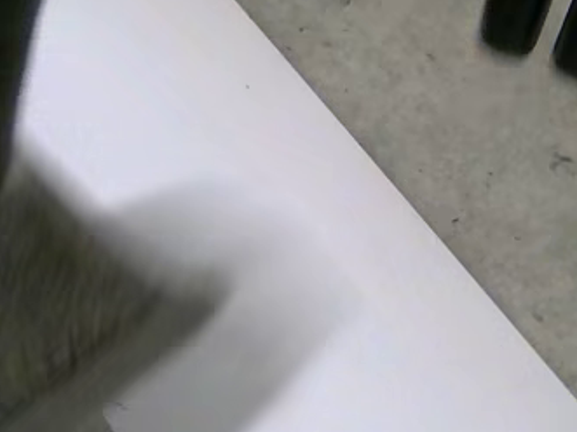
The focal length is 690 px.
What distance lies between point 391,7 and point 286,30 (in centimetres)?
8.5

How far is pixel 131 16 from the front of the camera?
16.77 inches

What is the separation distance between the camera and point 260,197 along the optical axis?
399 mm

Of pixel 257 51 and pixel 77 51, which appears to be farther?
pixel 257 51

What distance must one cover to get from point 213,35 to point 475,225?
237 millimetres

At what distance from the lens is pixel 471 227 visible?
0.52 meters

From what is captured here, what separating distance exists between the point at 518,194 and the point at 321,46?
7.35 inches

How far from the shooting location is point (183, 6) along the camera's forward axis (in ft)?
1.58

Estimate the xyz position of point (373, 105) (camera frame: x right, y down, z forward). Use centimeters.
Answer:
(6.6, -8.5, 52.3)

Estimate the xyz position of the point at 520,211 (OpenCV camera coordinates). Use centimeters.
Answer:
(17.1, -0.3, 49.9)

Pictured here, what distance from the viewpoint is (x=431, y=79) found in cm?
50.2

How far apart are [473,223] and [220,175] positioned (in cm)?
21.9

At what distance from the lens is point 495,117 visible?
1.608 ft

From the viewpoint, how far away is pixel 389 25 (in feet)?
1.66

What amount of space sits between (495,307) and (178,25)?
1.006ft

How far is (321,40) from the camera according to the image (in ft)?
1.73

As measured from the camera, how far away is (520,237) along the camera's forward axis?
503 millimetres

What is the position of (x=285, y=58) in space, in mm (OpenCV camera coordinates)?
(-2, -124, 538)

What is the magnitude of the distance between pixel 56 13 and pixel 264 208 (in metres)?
0.16
